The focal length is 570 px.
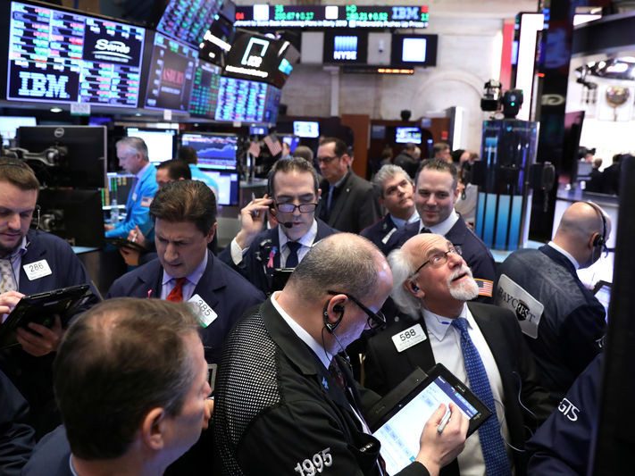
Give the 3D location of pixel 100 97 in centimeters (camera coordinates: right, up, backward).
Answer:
(-218, 141, -568)

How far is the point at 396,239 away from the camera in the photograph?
142 inches

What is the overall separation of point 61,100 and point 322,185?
8.48 ft

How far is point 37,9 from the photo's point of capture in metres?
4.73

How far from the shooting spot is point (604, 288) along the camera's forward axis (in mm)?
2847

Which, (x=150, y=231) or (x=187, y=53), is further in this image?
(x=187, y=53)

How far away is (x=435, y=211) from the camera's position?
343cm

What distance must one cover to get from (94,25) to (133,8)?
1.23 meters

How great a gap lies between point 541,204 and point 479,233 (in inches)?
147

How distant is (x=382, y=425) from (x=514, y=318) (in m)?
0.93

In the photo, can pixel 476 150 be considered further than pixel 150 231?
Yes

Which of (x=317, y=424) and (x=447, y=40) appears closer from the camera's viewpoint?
(x=317, y=424)

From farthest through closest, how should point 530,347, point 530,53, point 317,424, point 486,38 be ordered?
point 486,38
point 530,53
point 530,347
point 317,424

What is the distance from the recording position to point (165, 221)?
2.21m

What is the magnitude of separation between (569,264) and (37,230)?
265 centimetres

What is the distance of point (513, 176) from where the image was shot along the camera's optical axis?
5378mm

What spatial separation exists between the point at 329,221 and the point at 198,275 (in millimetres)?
2763

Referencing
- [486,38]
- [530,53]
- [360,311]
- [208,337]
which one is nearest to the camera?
[360,311]

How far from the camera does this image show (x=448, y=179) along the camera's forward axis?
3.48 meters

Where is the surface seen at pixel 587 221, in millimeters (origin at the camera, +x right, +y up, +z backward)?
(1306, 78, -2780)

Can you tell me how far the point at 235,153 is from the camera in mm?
7563

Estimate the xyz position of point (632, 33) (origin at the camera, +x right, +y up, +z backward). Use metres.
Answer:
(4.82, 3.13, -8.80)

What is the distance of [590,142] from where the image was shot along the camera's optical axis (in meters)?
18.2
